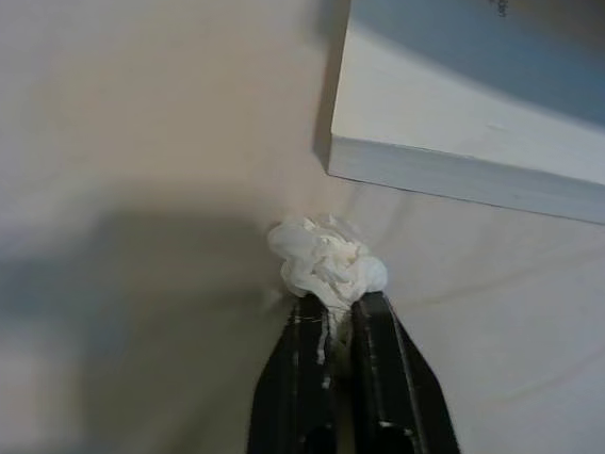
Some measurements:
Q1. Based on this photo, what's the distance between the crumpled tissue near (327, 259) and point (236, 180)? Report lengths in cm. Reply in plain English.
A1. The actual distance between the crumpled tissue near (327, 259) and point (236, 180) is close to 4.1 centimeters.

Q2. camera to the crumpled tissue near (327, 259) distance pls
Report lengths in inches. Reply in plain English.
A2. Along the camera's viewing axis, the crumpled tissue near (327, 259) is 3.6 inches out.

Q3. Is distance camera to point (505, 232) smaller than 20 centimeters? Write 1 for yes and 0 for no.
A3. 1

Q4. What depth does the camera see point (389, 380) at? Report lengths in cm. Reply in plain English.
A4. Point (389, 380) lies at roughly 7.1 centimeters from the camera.

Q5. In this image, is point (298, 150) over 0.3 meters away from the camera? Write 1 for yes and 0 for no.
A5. 0

